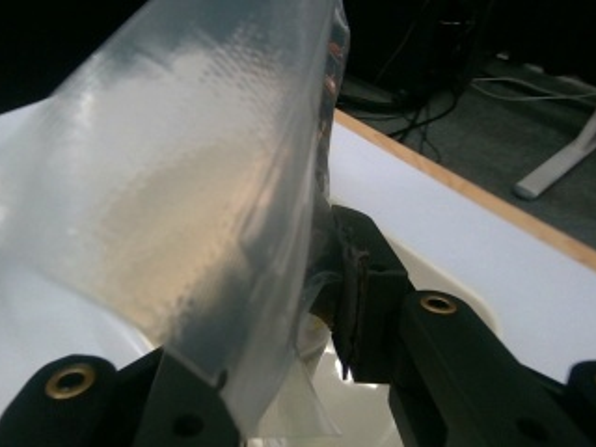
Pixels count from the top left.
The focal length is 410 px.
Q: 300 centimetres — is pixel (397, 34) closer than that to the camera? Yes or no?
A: Yes
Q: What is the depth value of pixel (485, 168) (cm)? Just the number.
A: 147.3
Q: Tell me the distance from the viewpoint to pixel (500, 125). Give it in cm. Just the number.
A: 164.9
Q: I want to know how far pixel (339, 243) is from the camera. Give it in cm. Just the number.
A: 9.6
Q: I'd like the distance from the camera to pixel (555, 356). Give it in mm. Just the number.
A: 303
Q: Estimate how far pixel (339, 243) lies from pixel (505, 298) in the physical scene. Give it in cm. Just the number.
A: 28.8
